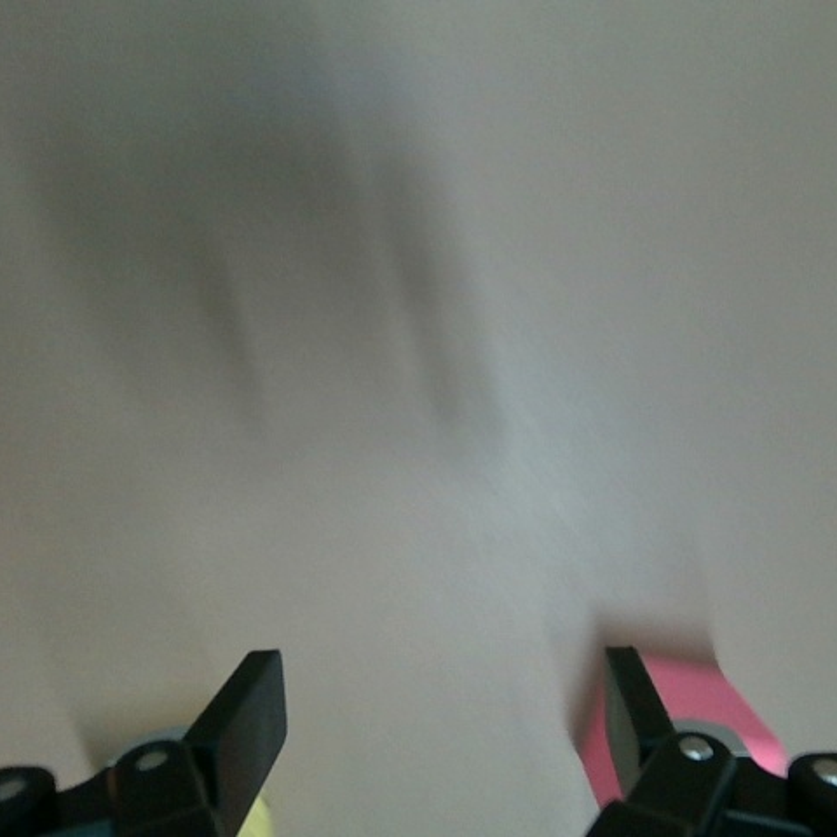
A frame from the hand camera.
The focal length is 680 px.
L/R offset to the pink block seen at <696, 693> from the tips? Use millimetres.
Right by 105 mm
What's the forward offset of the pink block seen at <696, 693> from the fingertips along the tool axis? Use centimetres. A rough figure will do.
13 cm
